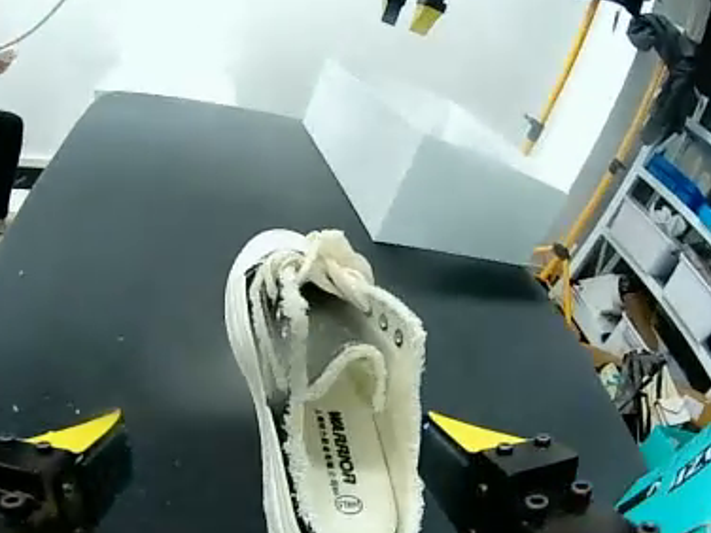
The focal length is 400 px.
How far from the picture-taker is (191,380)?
235mm

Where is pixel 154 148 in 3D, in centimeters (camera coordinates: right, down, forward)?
(-25.6, -15.9, 45.5)

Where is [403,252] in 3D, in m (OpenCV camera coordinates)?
(0.058, -0.017, 0.478)

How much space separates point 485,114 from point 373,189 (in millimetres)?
1547

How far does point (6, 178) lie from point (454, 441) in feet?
4.92

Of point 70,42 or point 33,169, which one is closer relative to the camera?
point 70,42

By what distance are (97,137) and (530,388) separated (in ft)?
1.99

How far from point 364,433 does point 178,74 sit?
148.7 centimetres

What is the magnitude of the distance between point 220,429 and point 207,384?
3.4 cm

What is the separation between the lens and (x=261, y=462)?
0.21 meters

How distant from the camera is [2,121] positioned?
81.6cm

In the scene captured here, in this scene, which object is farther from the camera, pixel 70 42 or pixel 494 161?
pixel 70 42

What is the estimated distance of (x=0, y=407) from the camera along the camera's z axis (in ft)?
0.50

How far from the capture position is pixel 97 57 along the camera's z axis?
1089 millimetres

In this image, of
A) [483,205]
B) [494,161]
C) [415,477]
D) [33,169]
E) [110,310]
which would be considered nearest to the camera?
[415,477]

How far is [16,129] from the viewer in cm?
87.1

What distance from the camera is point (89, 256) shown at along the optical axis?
0.904ft

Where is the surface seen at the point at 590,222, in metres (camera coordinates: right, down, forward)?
(1.419, -0.270, 2.067)

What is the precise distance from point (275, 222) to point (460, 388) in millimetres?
252

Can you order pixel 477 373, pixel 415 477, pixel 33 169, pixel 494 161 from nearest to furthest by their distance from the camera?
pixel 415 477
pixel 477 373
pixel 494 161
pixel 33 169

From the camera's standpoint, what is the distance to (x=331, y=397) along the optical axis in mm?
237

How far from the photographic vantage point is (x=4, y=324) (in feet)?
0.63

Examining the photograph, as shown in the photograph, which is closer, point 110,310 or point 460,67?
point 110,310
